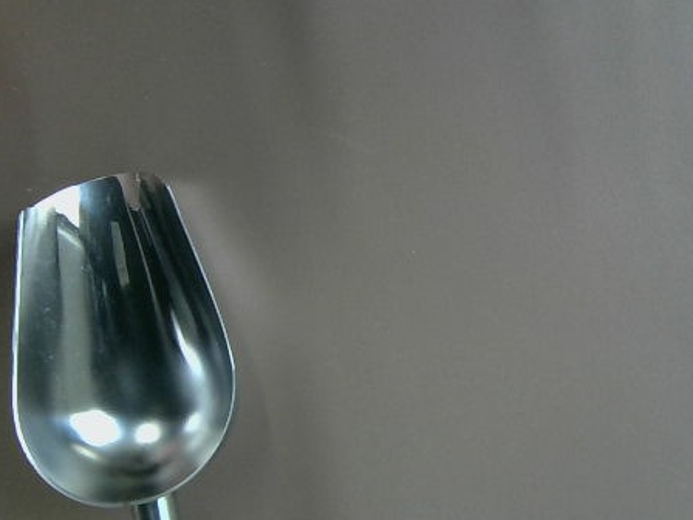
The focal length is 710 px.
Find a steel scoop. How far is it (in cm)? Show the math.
Position in the image: (118, 372)
Edge pixels: (13, 403), (234, 403)
Size in the image = 234 - 13 = 221 px
Actual size: about 9.6 cm
Distance from the camera = focal length * actual size / size in the image = 710 * 9.6 / 221 = 30.8 cm
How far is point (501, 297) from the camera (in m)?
0.35
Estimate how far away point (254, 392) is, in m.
0.35
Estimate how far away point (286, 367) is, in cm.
35.0
